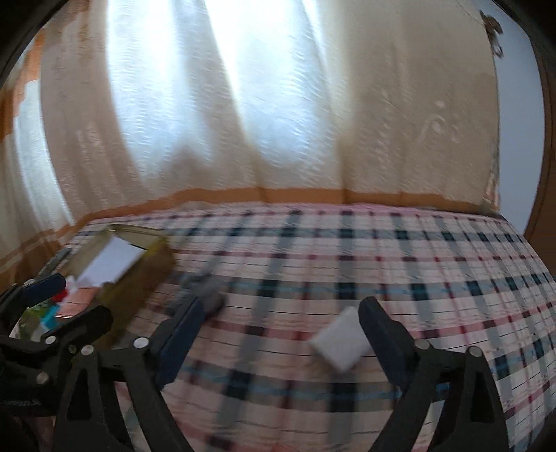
From where the picture was taken, point (407, 251) is about 0.24m away.
Depth comparison of point (334, 161) and point (128, 334): the farther is point (334, 161).
Depth comparison of point (230, 379) and point (270, 287): the farther is point (270, 287).
Between point (264, 216) and point (308, 365), the one that comes first in depth is point (308, 365).
Point (334, 161) lies at a distance from point (308, 365) of about 0.29m.
